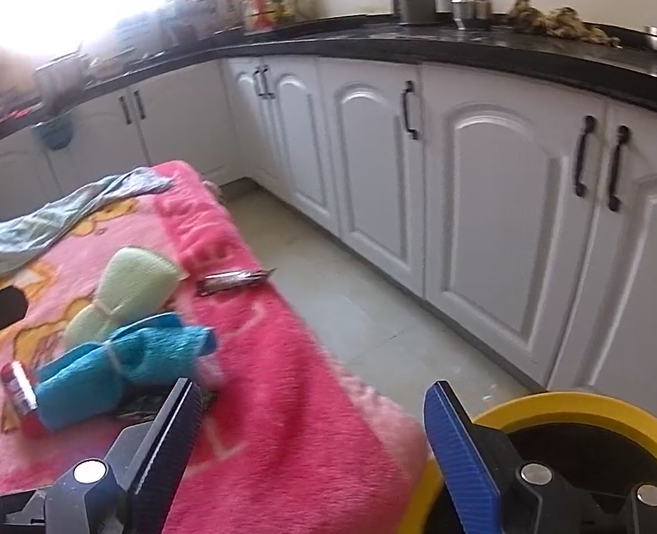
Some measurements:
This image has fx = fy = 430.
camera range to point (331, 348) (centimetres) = 112.8
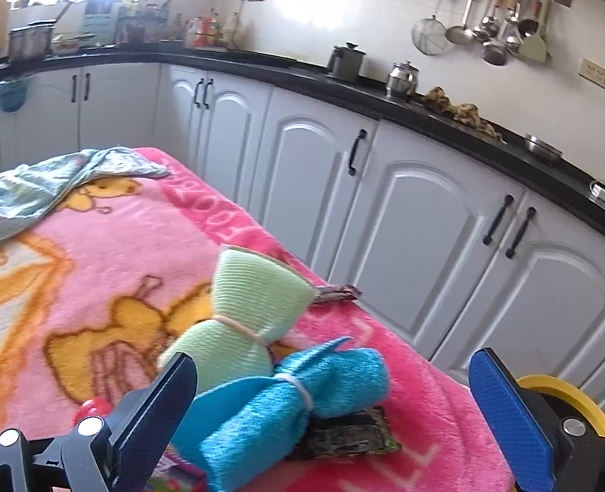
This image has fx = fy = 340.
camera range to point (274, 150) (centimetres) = 105.1
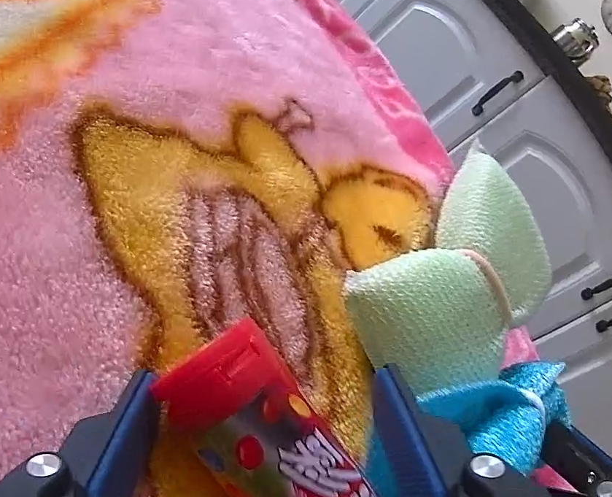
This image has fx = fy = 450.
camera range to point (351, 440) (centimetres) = 15.0
